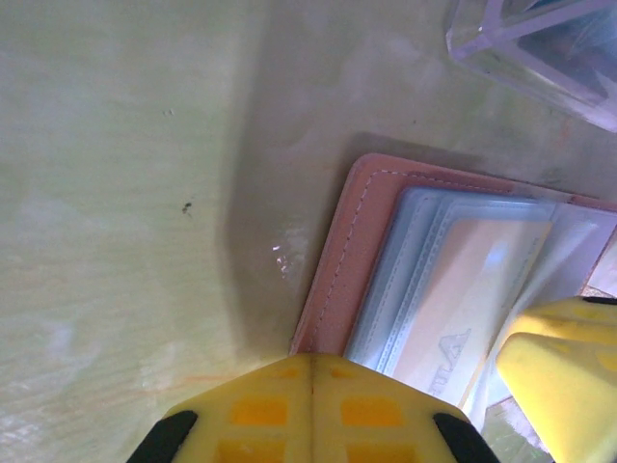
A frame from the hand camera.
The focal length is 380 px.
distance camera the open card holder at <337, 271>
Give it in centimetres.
approx. 8.4 cm
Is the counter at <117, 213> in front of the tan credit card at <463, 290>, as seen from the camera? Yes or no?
yes
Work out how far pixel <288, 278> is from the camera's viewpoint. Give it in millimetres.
approx. 81 mm
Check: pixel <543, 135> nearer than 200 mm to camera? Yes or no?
yes
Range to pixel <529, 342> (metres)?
approx. 0.120 m
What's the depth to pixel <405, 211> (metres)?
approx. 0.085 m
